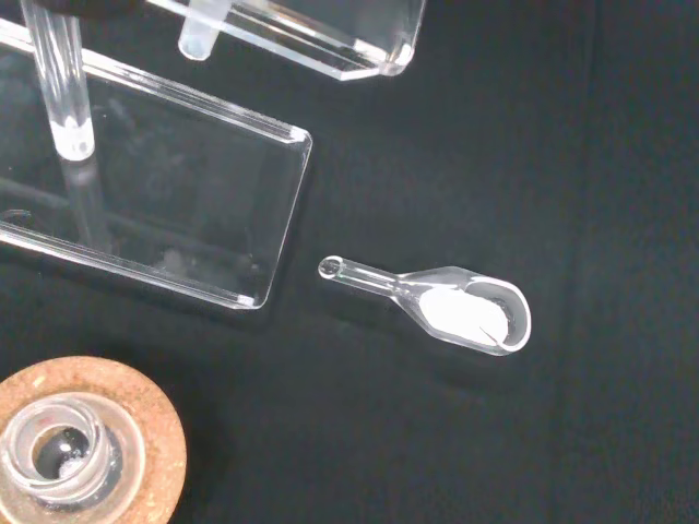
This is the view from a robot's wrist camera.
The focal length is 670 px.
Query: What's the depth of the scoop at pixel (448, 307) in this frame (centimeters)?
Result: I'd estimate 32.1 cm.
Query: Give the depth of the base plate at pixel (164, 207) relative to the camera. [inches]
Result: Its depth is about 11.9 in.
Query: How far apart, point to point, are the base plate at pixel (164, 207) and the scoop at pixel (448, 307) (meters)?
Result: approx 0.140 m
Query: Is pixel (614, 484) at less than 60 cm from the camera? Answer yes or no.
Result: Yes
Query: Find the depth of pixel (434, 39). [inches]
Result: 14.9 in or so.
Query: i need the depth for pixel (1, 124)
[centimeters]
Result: Roughly 29.2 cm.
